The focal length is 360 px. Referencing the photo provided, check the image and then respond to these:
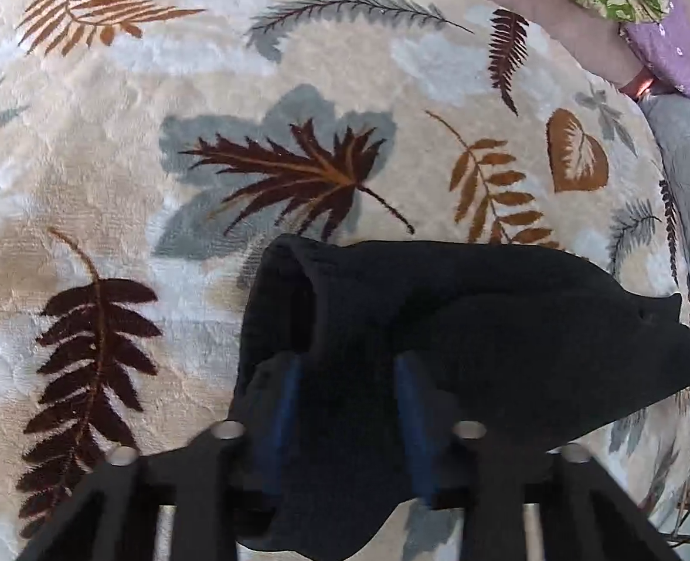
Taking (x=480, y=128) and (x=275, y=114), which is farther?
(x=480, y=128)

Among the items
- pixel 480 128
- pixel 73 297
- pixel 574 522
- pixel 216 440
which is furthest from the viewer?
pixel 480 128

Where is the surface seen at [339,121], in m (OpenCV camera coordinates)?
(-0.004, -0.104, 0.220)

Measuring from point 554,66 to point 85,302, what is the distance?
56.9 cm

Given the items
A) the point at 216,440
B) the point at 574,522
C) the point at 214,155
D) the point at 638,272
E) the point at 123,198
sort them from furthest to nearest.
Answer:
the point at 638,272
the point at 214,155
the point at 123,198
the point at 216,440
the point at 574,522

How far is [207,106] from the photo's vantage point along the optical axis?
7.44 inches

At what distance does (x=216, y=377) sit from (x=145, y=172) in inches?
4.46

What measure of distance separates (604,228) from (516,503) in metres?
0.374

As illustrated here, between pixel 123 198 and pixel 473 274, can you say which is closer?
pixel 123 198

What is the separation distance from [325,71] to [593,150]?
1.129 feet

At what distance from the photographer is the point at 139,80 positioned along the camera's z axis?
174mm

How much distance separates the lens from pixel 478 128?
268 mm

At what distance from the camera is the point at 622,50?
37.7 centimetres

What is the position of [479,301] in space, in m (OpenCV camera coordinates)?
(0.075, 0.012, 0.191)

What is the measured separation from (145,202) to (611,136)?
0.562 metres

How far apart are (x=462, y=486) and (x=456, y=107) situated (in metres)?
0.282

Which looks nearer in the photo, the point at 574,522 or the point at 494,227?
the point at 574,522

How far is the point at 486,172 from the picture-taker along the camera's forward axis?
259 mm

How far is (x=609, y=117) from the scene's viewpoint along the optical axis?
40.6 centimetres

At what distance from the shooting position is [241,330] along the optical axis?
16.5 cm

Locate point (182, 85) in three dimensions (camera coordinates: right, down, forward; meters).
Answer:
(-0.102, -0.120, 0.185)

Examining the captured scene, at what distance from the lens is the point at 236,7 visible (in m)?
0.213

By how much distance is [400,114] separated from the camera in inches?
9.45
